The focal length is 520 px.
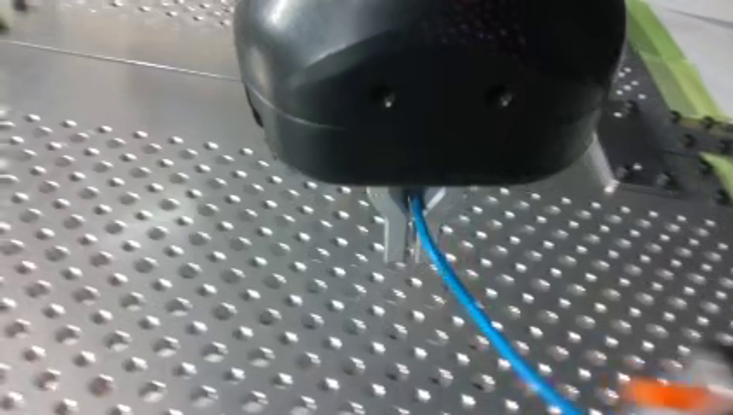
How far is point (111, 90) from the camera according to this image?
1.076ft

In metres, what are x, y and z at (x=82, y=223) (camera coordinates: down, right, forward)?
(0.000, -0.143, 0.259)

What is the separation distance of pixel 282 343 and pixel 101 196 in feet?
0.411

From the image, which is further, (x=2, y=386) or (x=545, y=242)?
(x=545, y=242)

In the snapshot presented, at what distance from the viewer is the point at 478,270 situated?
28.3 cm

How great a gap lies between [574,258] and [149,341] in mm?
227

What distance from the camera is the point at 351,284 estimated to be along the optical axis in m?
0.263

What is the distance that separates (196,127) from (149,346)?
0.481ft

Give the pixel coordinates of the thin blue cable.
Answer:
(467, 303)

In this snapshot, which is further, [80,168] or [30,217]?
[80,168]

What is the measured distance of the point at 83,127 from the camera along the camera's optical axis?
0.303m

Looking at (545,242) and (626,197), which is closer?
(545,242)

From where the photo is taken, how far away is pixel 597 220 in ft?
1.070

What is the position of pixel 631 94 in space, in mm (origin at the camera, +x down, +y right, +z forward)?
(-108, 215, 437)

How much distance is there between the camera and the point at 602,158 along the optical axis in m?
0.365

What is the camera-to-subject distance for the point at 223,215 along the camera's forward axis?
0.912 feet

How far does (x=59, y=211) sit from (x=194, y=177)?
0.220 feet

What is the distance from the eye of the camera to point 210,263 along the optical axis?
257 millimetres
